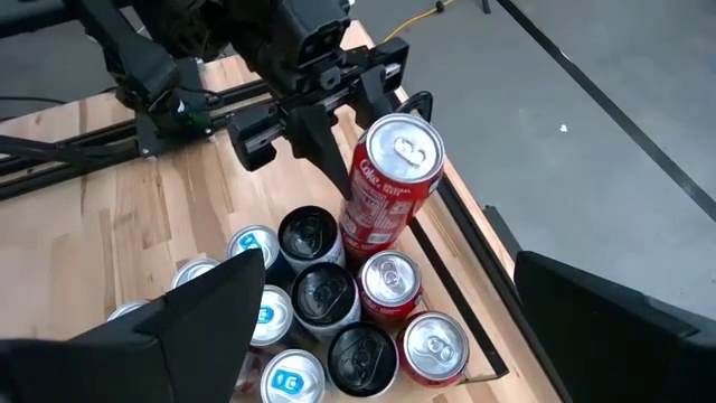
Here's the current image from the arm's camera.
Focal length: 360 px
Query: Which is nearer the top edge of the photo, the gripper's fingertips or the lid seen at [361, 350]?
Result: The gripper's fingertips.
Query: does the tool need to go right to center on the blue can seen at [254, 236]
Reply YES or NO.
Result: NO.
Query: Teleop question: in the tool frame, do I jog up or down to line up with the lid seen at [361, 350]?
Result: Down.
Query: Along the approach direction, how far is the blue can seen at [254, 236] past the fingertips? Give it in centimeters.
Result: Around 22.0 cm.
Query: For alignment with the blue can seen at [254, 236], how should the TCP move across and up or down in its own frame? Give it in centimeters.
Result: 11.8 cm to the left / 9.9 cm down.
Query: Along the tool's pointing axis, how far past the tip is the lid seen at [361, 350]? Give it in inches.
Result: Around 4.9 in.
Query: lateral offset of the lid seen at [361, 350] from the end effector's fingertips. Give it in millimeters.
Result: 13 mm to the left.
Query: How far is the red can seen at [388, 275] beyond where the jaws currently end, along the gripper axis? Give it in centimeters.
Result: Around 19.8 cm.
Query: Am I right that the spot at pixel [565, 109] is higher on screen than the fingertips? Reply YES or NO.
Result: YES.
